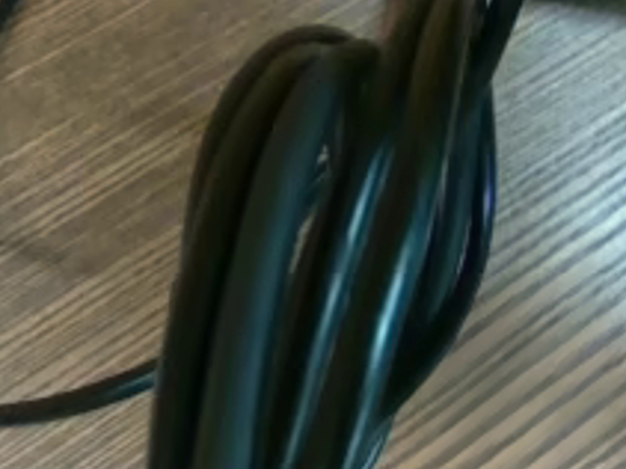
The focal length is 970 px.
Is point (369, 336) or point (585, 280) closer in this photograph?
point (369, 336)

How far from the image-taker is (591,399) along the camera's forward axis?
280mm

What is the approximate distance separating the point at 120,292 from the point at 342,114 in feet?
0.489

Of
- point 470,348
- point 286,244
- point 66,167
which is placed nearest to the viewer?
point 286,244

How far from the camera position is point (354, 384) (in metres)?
0.072

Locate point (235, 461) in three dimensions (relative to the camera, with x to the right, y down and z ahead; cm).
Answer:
(-0.5, 1.5, 6.5)

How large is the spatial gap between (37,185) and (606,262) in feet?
0.517

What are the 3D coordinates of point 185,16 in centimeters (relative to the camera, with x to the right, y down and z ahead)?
(-2.9, -5.0, 21.8)

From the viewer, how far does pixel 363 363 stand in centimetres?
7.2

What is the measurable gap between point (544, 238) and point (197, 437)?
212mm

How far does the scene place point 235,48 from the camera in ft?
0.734

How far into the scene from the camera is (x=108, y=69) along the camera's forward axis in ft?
0.697

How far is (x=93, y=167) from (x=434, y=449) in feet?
0.390

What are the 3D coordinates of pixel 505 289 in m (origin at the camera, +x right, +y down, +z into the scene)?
(0.051, 0.015, 0.262)

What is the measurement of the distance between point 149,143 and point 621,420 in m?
0.161

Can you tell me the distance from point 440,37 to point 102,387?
0.157 meters

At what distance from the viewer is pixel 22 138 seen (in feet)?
0.679

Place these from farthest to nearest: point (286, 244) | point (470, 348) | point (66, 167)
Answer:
point (470, 348), point (66, 167), point (286, 244)

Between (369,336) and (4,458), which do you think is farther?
(4,458)

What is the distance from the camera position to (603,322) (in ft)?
0.910

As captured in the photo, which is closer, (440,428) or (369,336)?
(369,336)

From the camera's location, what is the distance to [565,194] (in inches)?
10.48

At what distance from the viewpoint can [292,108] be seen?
79 mm
